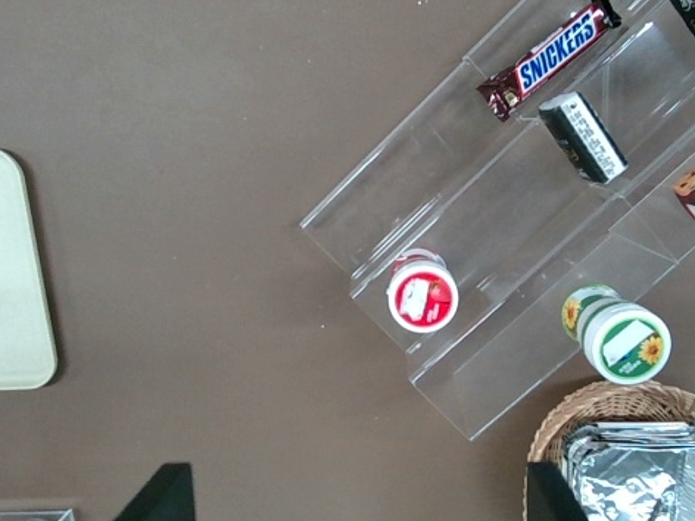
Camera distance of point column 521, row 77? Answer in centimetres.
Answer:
That's 47.1 centimeters.
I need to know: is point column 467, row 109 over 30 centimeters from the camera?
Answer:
yes
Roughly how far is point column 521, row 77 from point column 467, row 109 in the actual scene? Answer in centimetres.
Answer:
Around 9.9 centimeters, point to point.
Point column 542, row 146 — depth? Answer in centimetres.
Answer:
I'd estimate 56.7 centimeters.
